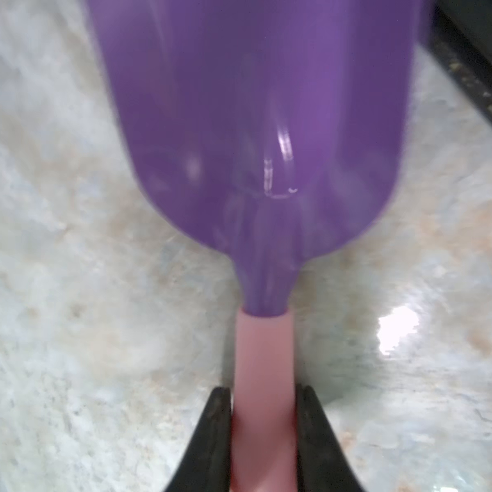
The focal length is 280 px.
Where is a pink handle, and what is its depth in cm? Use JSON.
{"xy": [263, 417], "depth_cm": 7.6}
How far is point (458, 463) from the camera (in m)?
0.094
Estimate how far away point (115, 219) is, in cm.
9.5
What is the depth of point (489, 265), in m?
0.082
